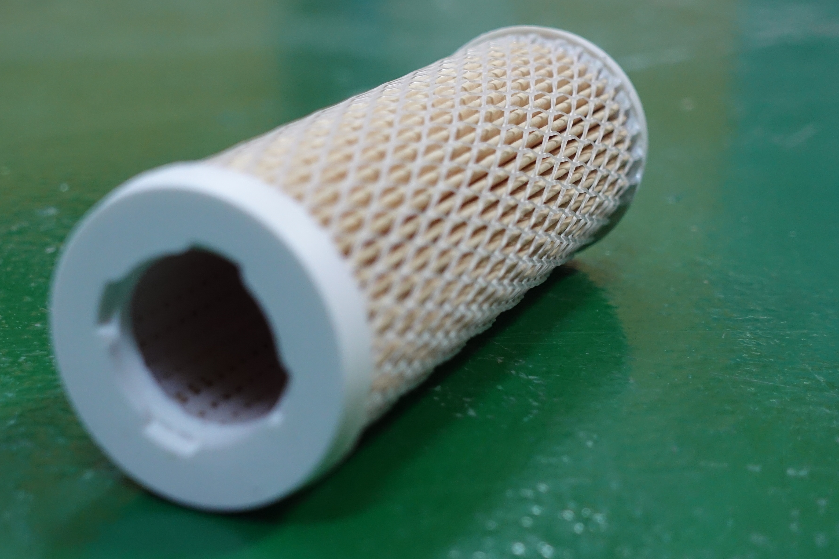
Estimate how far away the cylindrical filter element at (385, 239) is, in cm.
41.2
